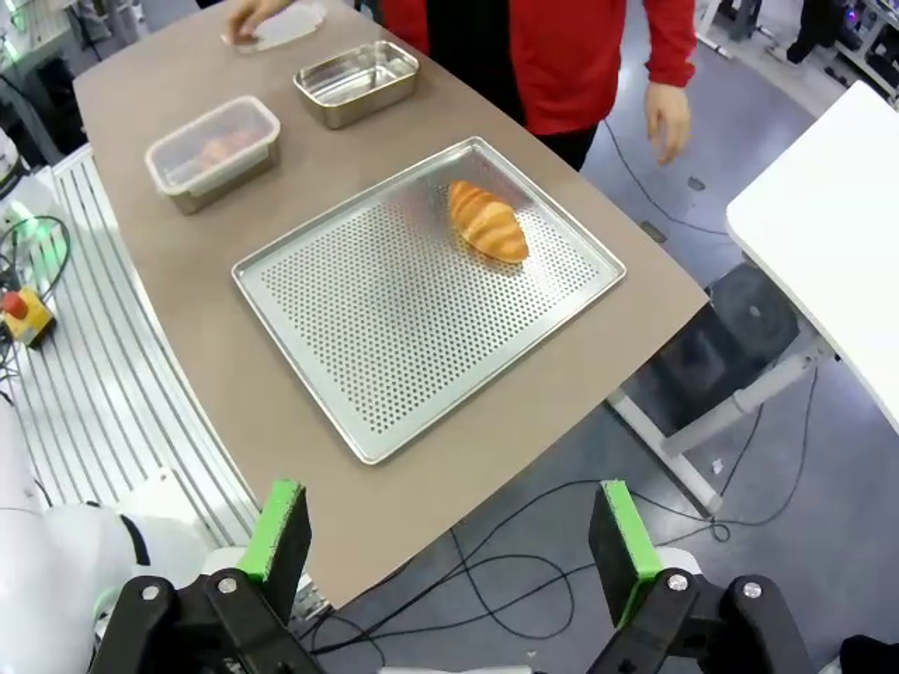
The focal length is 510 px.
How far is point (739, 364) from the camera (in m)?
1.181
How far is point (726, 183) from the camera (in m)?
2.010
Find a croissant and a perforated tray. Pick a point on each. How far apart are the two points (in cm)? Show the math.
Croissant: pixel (488, 223), depth ≈ 60.4 cm
Perforated tray: pixel (395, 339), depth ≈ 57.5 cm
Gap in the image plane ≈ 17.7 cm
Depth gap = 60.4 − 57.5 = 2.9 cm
Distance = √(gap in the image plane² + depth gap²) = √(17.7² + 2.9²) = 17.9 cm
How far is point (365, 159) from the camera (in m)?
0.697
